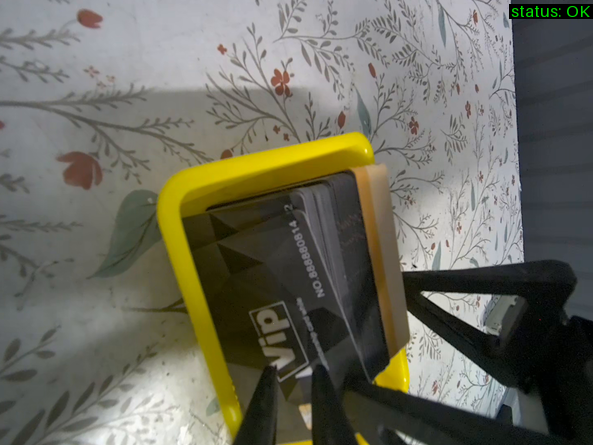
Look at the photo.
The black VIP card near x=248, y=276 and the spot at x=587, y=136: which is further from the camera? the spot at x=587, y=136
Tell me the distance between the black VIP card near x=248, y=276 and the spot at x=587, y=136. about 58.7 cm
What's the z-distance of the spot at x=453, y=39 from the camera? about 28.3 cm
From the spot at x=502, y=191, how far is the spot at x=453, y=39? about 22.2 cm
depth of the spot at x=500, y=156 about 39.0 cm
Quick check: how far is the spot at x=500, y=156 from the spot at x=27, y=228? about 48.6 cm
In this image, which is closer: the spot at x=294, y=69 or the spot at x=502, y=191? the spot at x=294, y=69
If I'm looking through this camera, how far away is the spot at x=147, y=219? about 10.3 cm
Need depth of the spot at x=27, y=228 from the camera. about 8.2 cm
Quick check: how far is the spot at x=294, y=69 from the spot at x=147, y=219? about 10.4 cm
